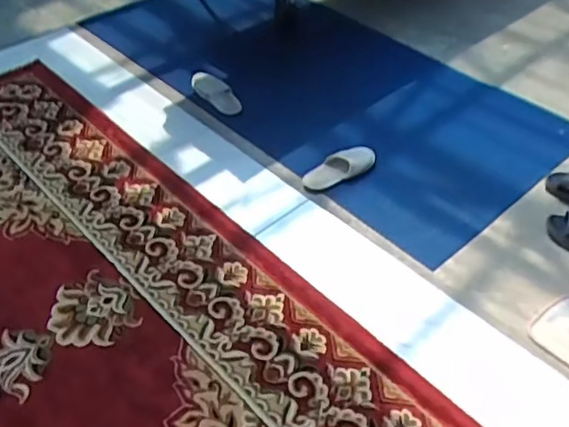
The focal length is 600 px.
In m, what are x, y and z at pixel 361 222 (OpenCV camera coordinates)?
(0.211, 0.025, 1.636)

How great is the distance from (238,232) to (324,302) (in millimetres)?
294

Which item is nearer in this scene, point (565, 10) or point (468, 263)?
point (468, 263)

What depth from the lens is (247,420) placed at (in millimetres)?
1270

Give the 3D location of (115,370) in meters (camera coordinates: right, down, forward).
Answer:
(-0.376, 0.349, 1.332)

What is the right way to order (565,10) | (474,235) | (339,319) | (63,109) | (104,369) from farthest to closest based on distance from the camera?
(565,10)
(63,109)
(474,235)
(339,319)
(104,369)

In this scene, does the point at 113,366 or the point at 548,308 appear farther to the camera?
the point at 548,308

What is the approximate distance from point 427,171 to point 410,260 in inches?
13.66

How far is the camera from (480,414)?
54.07 inches

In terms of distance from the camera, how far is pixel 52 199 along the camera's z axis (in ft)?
5.34

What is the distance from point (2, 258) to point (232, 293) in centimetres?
58.2

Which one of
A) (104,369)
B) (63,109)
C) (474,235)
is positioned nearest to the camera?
(104,369)

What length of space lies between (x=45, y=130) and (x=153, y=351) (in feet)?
2.65

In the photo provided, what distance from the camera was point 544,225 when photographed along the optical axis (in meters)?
1.69

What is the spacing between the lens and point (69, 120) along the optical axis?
1.81 meters

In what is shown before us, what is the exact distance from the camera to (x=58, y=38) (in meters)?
2.00

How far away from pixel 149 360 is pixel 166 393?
93 mm

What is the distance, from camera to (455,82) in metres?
2.05

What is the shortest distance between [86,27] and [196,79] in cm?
47.4

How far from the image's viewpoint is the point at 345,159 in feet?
5.83

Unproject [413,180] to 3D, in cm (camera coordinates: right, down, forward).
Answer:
(38.2, -9.7, 177.8)

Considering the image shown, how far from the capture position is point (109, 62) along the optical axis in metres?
2.00

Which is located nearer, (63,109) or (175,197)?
(175,197)
